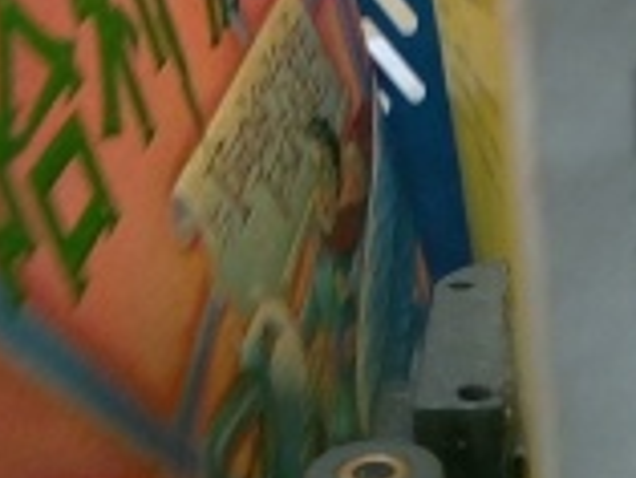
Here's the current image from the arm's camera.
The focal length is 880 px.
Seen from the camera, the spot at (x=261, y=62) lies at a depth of 14 cm.
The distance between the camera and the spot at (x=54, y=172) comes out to 8 cm.
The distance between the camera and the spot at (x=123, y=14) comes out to 10 cm.
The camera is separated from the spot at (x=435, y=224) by 25 cm.
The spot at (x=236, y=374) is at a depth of 11 cm.
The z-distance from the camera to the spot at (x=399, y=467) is 7 cm.
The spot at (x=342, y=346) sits 16 cm from the camera.
